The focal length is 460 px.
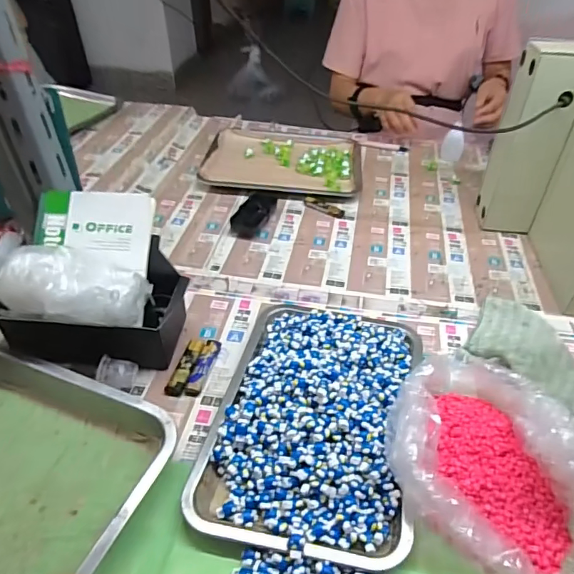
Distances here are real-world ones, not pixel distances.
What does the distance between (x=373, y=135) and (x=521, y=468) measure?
90.0 centimetres

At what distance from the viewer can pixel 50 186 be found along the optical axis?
63.4 centimetres

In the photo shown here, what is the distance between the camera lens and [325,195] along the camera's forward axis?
898 millimetres

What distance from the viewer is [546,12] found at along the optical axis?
188.5cm

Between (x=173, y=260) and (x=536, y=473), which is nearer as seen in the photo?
(x=536, y=473)

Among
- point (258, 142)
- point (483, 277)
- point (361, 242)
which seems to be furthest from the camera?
point (258, 142)

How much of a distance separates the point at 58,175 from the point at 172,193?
291 millimetres

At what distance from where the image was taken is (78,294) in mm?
509

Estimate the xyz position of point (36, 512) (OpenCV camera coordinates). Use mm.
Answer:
(-235, 213, 437)

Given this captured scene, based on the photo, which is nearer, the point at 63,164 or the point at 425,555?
the point at 425,555

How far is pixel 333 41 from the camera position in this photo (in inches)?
49.28

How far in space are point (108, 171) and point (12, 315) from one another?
0.473 metres

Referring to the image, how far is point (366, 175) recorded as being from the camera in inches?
38.36

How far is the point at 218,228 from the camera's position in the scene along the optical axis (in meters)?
0.820

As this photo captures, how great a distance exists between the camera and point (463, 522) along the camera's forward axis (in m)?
0.370

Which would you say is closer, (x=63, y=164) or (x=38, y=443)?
(x=38, y=443)

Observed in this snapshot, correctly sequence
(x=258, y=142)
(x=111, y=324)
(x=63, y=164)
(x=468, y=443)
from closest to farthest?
(x=468, y=443) → (x=111, y=324) → (x=63, y=164) → (x=258, y=142)

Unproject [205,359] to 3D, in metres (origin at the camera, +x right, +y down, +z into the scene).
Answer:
(-0.099, 0.090, 0.573)

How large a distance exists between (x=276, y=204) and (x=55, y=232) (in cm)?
37.4

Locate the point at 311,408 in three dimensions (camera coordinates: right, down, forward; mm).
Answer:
(26, 127, 469)

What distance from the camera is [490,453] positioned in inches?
17.32

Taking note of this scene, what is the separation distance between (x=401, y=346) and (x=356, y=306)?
4.41 inches

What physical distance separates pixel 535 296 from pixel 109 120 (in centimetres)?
99.5
